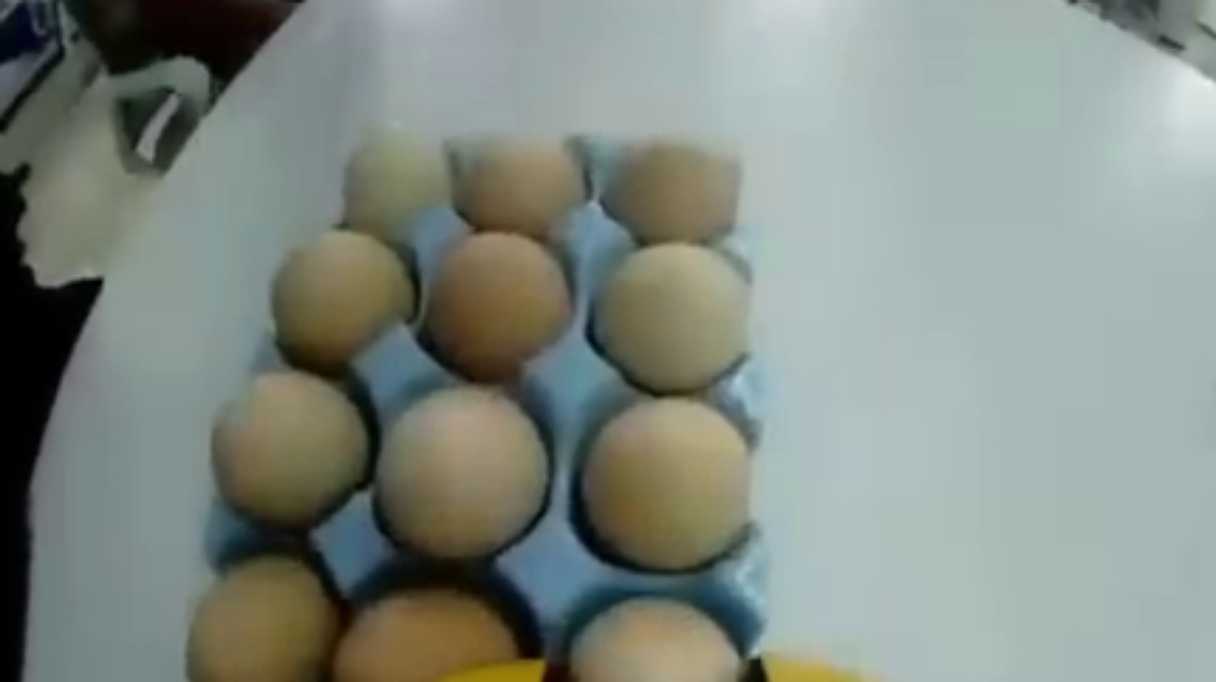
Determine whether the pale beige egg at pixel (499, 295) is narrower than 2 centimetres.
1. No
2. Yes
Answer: 1.
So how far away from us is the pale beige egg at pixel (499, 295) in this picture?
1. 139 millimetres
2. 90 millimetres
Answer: 1.
